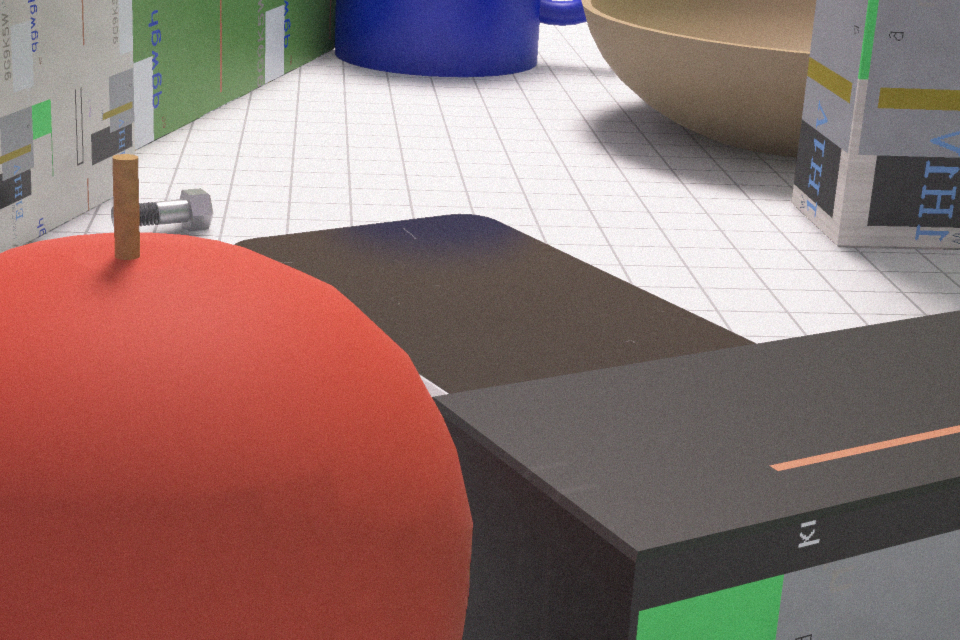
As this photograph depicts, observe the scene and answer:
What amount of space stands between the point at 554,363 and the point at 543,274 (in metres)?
0.055

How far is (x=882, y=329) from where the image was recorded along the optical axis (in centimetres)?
24.0

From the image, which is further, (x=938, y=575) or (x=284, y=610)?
(x=938, y=575)

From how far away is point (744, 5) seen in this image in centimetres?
59.6

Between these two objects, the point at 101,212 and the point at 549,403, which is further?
the point at 101,212

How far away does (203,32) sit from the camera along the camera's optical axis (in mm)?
510

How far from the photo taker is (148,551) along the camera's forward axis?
5.37 inches

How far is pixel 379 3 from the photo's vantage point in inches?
23.70

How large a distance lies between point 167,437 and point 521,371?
16.1 centimetres

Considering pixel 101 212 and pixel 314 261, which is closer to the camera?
pixel 314 261

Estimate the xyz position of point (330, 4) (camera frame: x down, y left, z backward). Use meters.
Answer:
(-0.125, 0.059, -0.633)

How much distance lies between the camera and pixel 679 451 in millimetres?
193

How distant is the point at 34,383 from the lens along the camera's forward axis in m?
0.141

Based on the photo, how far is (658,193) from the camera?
18.04 inches

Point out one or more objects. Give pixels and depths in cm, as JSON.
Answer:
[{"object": "bolt", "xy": [178, 211], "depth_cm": 39.5}]

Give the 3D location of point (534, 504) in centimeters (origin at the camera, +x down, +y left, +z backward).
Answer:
(2.1, -0.6, -18.5)

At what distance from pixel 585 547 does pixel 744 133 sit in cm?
33.5

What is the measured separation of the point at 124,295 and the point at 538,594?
0.064 metres
